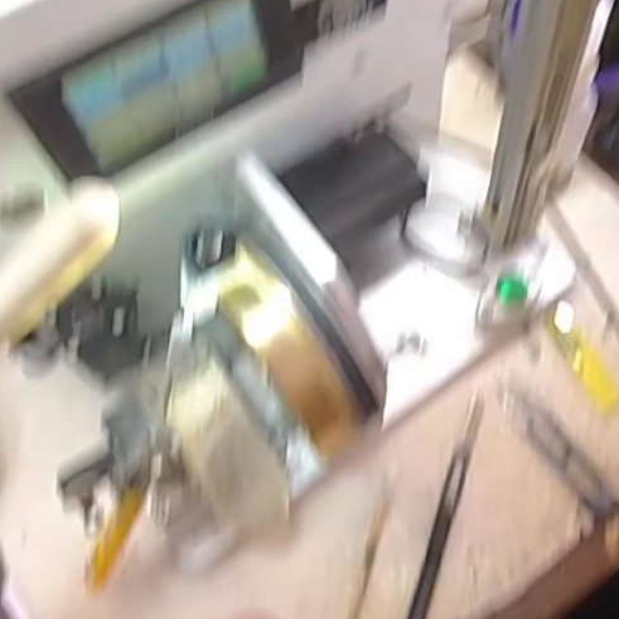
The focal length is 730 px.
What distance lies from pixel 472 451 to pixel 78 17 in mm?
386

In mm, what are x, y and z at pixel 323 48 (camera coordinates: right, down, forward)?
(8, -146, 387)

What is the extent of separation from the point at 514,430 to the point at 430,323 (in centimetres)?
9.6

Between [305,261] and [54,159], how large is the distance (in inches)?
5.08

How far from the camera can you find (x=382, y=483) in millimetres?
524

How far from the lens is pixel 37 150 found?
337 millimetres

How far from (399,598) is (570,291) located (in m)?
0.25

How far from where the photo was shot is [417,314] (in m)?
0.56

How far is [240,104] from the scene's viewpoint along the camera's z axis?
0.39 metres

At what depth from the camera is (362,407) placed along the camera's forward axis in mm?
387

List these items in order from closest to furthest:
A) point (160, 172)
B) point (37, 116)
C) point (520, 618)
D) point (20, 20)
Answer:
point (20, 20) < point (37, 116) < point (160, 172) < point (520, 618)

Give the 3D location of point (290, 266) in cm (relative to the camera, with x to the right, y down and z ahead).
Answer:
(-0.9, -2.4, 37.0)

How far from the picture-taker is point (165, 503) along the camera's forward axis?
51.1 centimetres

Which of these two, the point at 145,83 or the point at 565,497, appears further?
the point at 565,497

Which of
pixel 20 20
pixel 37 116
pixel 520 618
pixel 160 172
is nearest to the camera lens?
pixel 20 20

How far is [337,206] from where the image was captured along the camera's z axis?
499 millimetres

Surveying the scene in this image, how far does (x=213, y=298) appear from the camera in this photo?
0.40 m

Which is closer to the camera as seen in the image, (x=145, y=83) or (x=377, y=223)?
(x=145, y=83)

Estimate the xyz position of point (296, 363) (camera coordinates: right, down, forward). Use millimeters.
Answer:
(-5, 24, 374)

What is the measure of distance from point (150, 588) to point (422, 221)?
322 millimetres

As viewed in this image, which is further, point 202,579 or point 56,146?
point 202,579

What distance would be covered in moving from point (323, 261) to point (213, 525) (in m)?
0.23

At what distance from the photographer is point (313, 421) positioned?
0.39 m
